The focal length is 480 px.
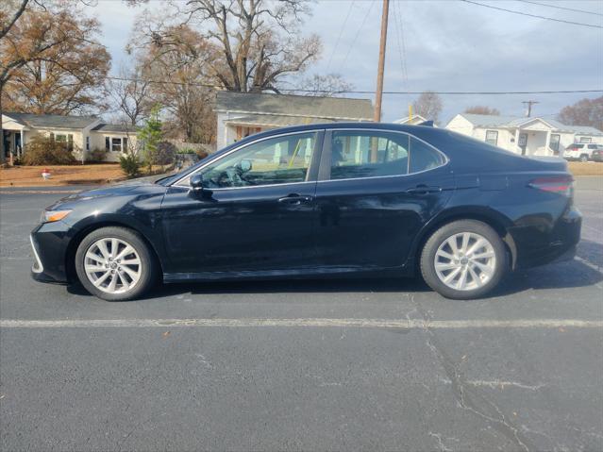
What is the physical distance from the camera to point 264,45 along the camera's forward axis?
1676 inches

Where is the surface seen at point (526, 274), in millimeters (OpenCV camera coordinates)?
(2517, 539, 5333)

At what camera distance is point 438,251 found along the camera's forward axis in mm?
4444

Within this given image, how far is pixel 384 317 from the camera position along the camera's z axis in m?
4.12

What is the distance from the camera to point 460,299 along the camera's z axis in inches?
178

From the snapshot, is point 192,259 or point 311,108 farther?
point 311,108

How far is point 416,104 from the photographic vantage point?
6492 cm

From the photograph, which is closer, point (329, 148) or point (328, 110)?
point (329, 148)

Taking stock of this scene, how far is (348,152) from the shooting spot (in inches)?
177

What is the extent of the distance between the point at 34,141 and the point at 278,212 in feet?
131

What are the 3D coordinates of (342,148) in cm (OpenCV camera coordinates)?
(38, -73, 449)

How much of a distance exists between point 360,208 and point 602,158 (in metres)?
53.7

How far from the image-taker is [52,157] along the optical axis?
3777 centimetres

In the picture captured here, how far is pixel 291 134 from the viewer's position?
15.0ft

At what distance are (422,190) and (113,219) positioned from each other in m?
2.87

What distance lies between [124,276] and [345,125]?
2567mm

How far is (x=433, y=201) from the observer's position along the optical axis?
439cm

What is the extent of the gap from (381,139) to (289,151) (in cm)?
89

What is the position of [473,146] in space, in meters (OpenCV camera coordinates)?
(1.67, -0.77, 4.63)

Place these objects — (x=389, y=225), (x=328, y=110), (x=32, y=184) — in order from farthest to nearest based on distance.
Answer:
1. (x=328, y=110)
2. (x=32, y=184)
3. (x=389, y=225)

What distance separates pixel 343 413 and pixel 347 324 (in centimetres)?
127

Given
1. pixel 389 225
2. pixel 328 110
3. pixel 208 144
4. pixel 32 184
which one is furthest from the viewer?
pixel 208 144

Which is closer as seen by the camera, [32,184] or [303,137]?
[303,137]
